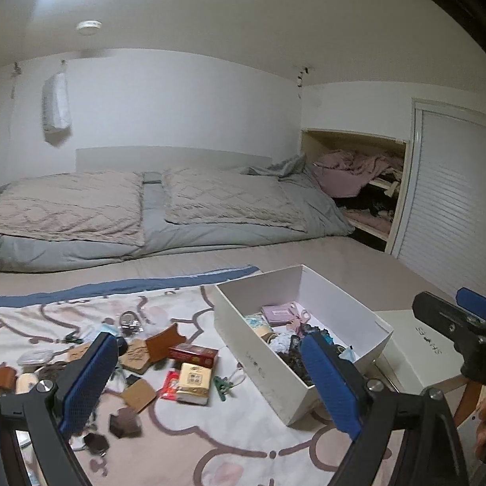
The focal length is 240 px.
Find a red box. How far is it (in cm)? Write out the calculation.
Pixel: (193, 353)
Edges: (169, 349), (215, 359)
Size in the image = √((215 - 169)² + (359 - 349)²) = 47 px
True size ≈ 8.6 cm
Depth = focal length · true size / size in the image = 240 · 8.6 / 47 = 43.9 cm
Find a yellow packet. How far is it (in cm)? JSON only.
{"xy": [194, 383], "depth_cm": 38.0}
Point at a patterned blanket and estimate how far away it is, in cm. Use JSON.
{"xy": [171, 452], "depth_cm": 27.9}
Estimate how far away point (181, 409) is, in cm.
35.6
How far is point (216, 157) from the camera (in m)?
1.281
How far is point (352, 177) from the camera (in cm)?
112.3
